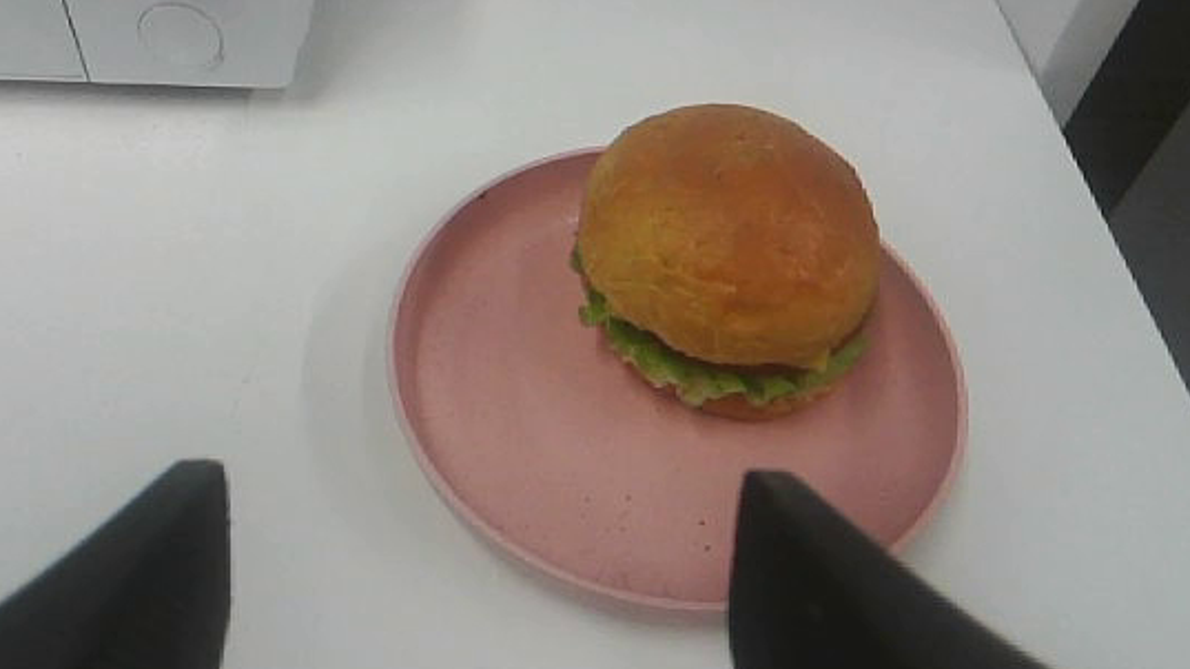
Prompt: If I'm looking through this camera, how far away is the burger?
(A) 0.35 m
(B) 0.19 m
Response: A

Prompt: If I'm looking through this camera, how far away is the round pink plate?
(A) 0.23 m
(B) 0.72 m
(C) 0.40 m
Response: C

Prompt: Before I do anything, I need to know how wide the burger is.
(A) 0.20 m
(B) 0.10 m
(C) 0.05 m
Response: B

